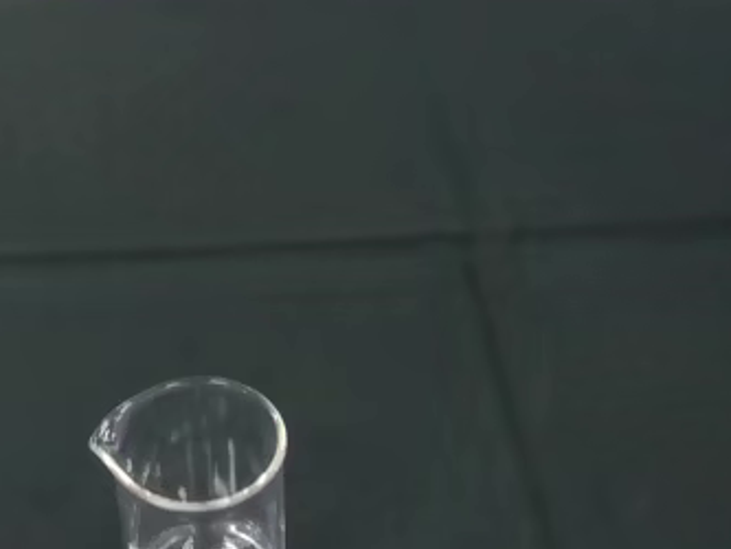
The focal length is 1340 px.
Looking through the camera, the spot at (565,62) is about 91 cm away.
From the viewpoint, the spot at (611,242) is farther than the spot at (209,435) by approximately 23 cm.
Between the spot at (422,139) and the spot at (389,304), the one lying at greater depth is the spot at (422,139).
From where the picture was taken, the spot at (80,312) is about 70 cm away.
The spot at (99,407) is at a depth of 65 cm.
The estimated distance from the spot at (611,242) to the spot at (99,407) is 30 cm.
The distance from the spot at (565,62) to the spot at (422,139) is 14 cm.
